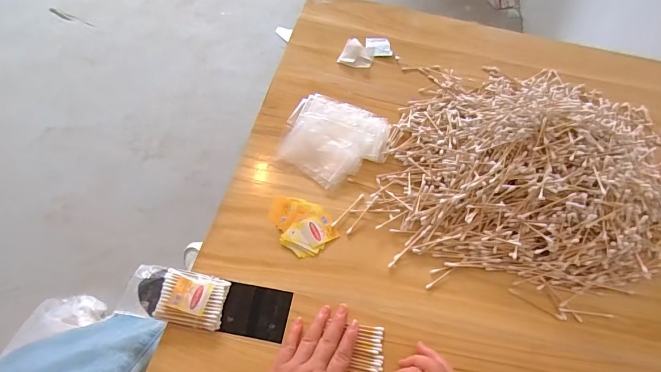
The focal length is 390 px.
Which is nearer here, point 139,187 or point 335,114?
point 335,114

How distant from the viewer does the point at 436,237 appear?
52.6 cm

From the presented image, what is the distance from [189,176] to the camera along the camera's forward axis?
1149mm

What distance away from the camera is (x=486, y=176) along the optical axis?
0.527m

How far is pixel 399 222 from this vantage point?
537 mm

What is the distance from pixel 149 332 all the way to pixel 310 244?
0.236m

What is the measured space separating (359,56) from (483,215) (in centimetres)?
36.0

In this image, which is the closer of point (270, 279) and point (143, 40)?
point (270, 279)

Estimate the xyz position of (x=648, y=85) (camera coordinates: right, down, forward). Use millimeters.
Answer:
(622, -197, 757)

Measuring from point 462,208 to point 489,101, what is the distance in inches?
7.50

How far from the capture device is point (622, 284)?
1.664 ft

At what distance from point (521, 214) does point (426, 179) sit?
0.437ft

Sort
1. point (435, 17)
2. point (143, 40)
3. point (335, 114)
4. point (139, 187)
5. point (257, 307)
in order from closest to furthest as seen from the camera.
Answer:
point (257, 307), point (335, 114), point (435, 17), point (139, 187), point (143, 40)

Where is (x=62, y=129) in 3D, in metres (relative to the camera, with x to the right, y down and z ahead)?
(-0.817, -0.174, 1.179)

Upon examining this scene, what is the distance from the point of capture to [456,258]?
52.0 cm

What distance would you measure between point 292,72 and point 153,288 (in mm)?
405

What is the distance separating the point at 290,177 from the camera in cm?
56.2

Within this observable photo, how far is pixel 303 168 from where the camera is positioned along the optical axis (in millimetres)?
572

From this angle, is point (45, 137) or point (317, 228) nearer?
point (317, 228)

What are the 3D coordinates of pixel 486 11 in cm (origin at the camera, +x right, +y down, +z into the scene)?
(66.5, -74.5, 165.1)

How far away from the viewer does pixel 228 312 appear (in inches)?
18.34

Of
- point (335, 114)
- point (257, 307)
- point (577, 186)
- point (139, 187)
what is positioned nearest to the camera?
point (257, 307)

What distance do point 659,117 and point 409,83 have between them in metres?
0.494
